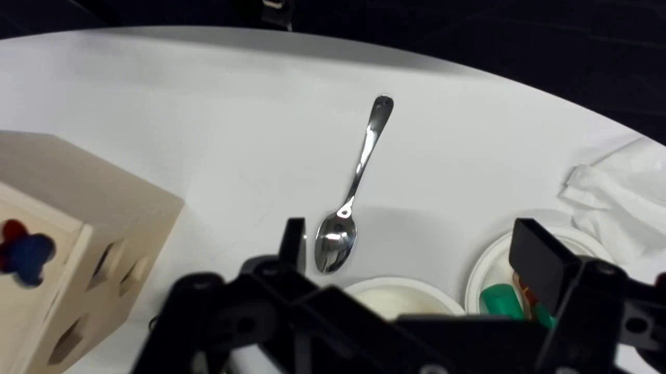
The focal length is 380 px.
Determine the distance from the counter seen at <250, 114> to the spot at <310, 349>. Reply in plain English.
They're about 0.297 m apart.
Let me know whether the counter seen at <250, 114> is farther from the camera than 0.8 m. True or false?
False
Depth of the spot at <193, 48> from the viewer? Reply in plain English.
Somewhere near 0.355 m.
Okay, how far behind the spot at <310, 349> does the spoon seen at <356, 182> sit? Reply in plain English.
Approximately 0.272 m.
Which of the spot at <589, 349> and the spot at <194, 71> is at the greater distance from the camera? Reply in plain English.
The spot at <194, 71> is further.
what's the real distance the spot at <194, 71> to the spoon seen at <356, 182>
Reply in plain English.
That's roughly 0.185 m.
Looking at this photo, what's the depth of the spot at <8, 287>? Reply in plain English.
The spot at <8, 287> sits about 0.235 m away.
